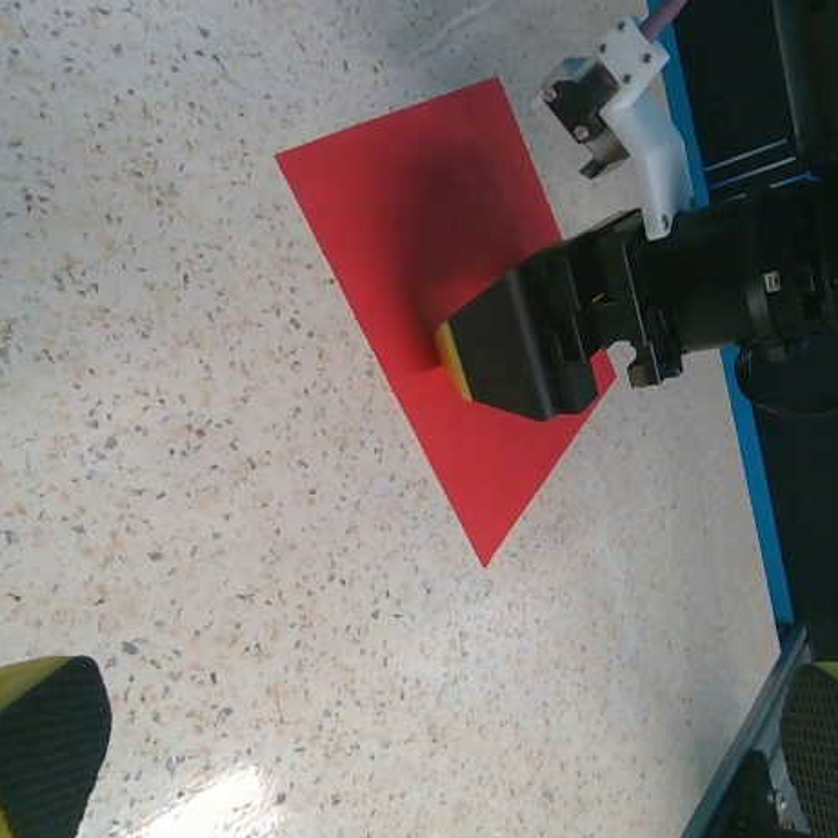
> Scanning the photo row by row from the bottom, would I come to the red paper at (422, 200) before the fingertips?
No.
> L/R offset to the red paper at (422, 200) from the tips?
Left: 1.1 centimeters.
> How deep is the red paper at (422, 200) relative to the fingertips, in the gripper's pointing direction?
27.8 centimeters.
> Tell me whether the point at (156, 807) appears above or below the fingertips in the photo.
Below.
